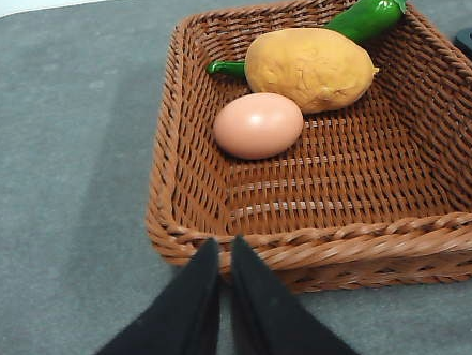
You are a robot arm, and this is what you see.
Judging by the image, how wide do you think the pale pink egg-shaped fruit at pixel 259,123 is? Approximately 5.9 cm.
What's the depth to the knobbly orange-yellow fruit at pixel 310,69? Approximately 33.2 cm.
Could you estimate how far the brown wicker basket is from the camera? Approximately 27.1 cm.
